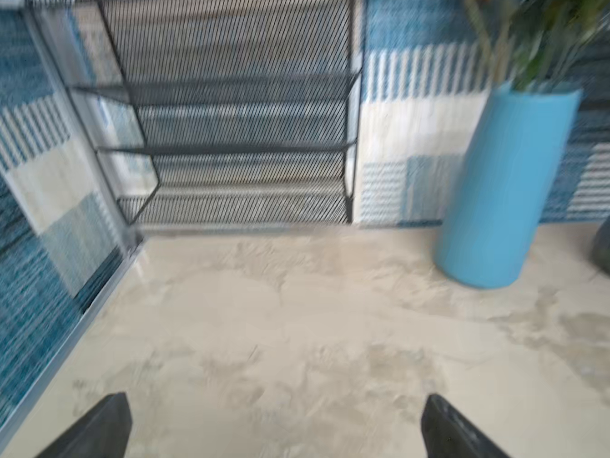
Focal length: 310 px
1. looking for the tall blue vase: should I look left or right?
Right
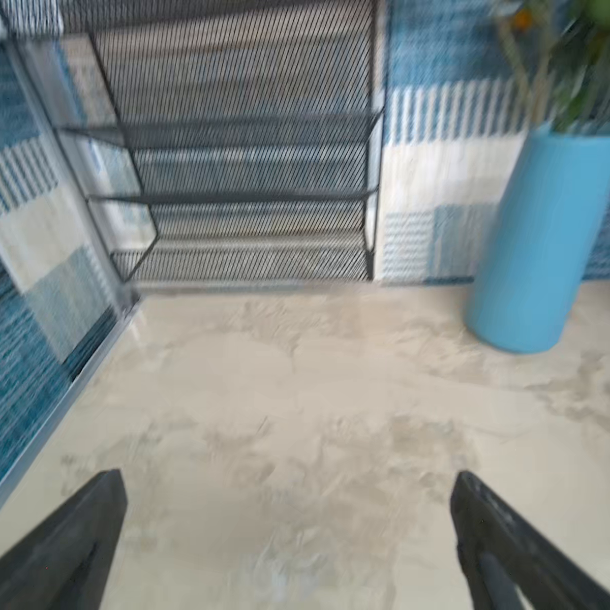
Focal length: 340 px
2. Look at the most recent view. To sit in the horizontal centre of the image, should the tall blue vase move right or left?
Left
